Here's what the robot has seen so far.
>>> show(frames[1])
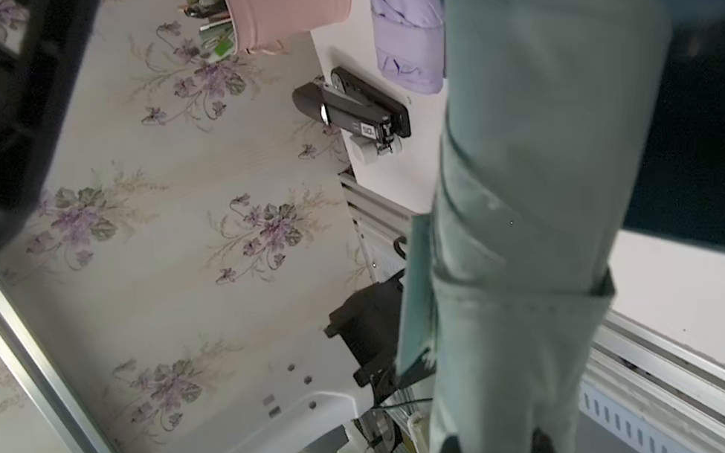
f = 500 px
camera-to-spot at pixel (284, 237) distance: 74.0 cm.
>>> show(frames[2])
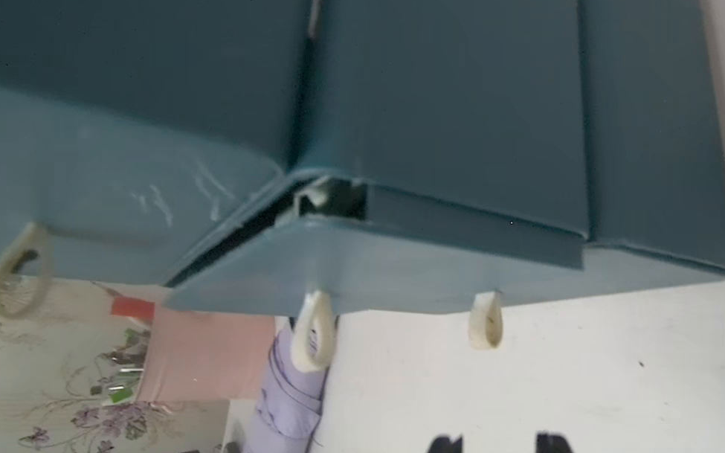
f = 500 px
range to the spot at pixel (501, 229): 10.2 cm.
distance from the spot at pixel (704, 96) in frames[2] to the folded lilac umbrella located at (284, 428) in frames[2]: 38.3 cm.
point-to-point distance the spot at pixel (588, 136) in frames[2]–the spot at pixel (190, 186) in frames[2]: 9.0 cm.
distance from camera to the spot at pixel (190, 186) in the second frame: 10.4 cm.
